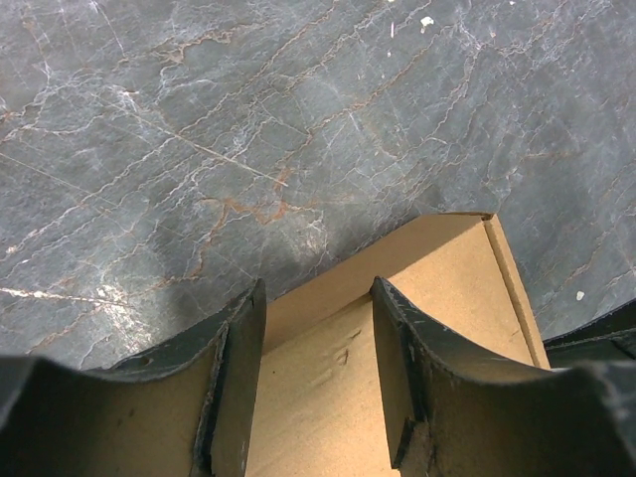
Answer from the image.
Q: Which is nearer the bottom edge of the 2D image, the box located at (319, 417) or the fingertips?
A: the box located at (319, 417)
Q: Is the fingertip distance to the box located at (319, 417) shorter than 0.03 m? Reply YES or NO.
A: NO
